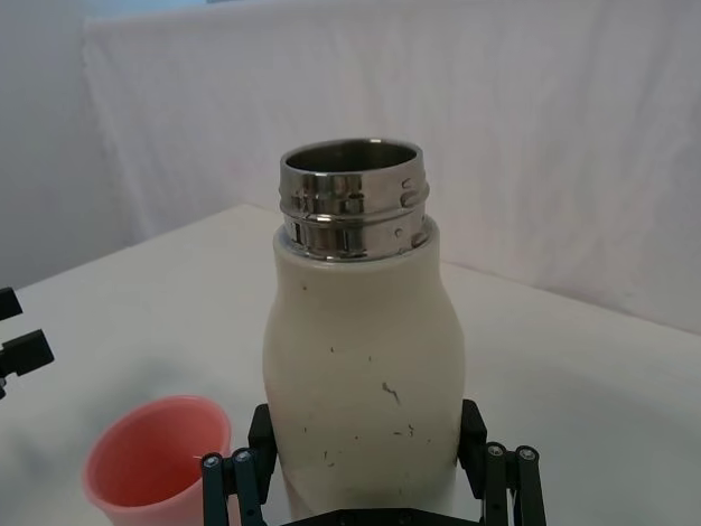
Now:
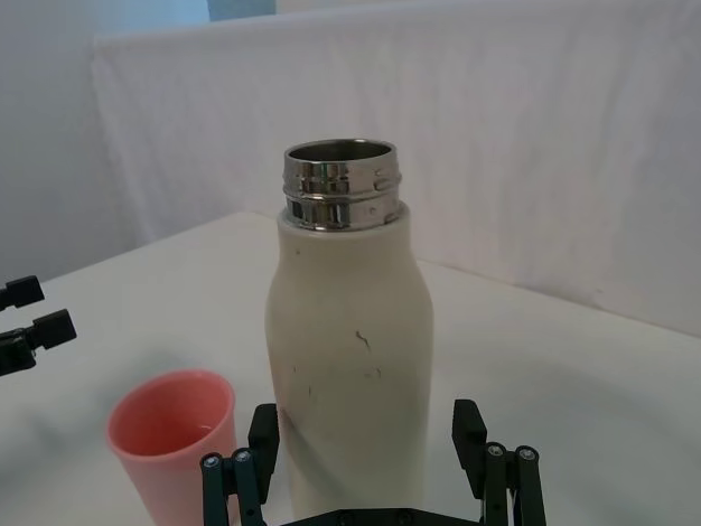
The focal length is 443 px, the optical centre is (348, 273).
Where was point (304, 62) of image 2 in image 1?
[306, 46]
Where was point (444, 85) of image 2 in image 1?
[460, 71]
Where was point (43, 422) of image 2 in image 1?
[25, 444]
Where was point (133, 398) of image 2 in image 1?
[117, 433]
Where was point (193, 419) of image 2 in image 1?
[185, 454]
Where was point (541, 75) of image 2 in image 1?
[570, 59]
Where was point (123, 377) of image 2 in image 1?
[114, 392]
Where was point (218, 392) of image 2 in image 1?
[214, 424]
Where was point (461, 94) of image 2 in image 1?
[479, 81]
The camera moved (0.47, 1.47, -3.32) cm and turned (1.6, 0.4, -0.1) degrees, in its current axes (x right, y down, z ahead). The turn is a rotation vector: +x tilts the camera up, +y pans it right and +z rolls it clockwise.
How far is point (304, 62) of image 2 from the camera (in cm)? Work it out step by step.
In image 1: (306, 46)
Lens distortion: small
Corrected for the turn = (306, 46) rotated by (-1.6, -0.4, 0.1) degrees = (304, 61)
Disparity in y = 61 − 62 = -1 px, too small to triangulate
Estimated depth ≈ 55.3 cm
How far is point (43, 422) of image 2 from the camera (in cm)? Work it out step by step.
In image 1: (25, 444)
Lens distortion: small
Corrected for the turn = (25, 444) rotated by (-1.6, -0.4, 0.1) degrees = (16, 459)
Disparity in y = 459 − 422 = 37 px
Pixels from centre = 459 − 273 = 186 px
Depth = (focal length × move down − pixels from centre × move ahead) ÷ disparity = (443 × 1.47 − 186 × (-3.32)) ÷ 37 = (651.21 − (-617.52)) ÷ 37 = 1268.73 ÷ 37 = 34.3 cm
